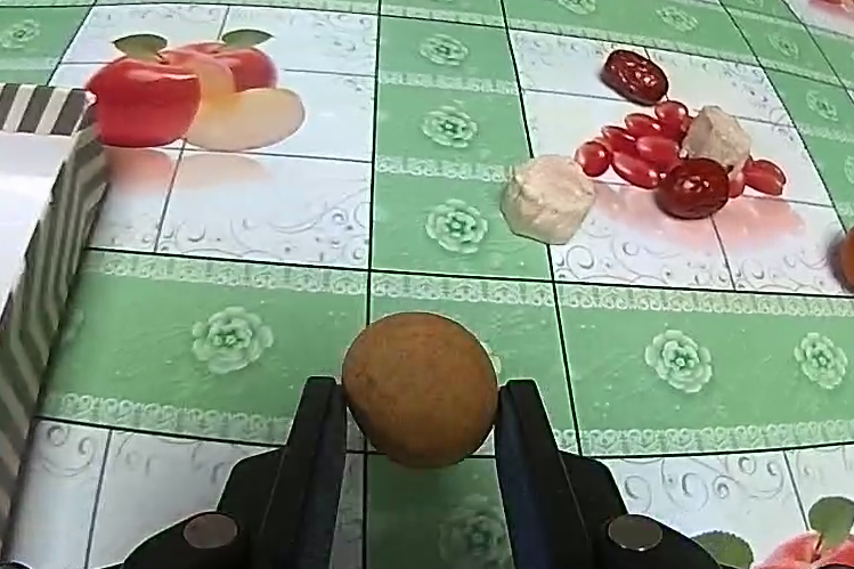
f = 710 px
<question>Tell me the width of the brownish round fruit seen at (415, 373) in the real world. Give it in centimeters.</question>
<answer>roughly 2.5 centimeters</answer>
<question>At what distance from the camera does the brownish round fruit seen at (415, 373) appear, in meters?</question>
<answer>0.113 meters or so.</answer>
